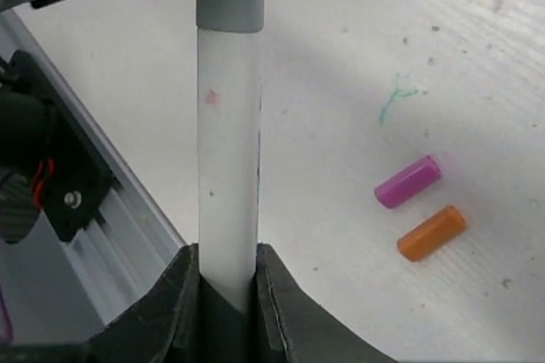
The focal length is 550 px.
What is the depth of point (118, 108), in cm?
42.2
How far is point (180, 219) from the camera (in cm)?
36.2
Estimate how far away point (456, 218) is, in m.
0.24
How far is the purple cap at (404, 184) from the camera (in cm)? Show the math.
True size ~ 3.1 cm
Opposite edges: (378, 201), (437, 165)
Size in the image = sqrt((437 - 378)**2 + (201 - 165)**2) = 69 px
Distance from the camera = focal length * true size / size in the image = 550 * 3.1 / 69 = 24.7 cm
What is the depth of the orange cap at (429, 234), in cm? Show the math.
True size ~ 3.1 cm
Opposite edges: (402, 253), (460, 215)
Size in the image = sqrt((460 - 402)**2 + (253 - 215)**2) = 69 px
Distance from the camera = focal length * true size / size in the image = 550 * 3.1 / 69 = 24.7 cm
